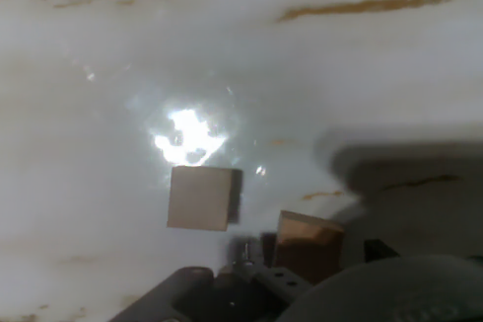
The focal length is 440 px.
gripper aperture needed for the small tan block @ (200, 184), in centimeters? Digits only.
2.9
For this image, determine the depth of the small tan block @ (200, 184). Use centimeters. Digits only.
21.3
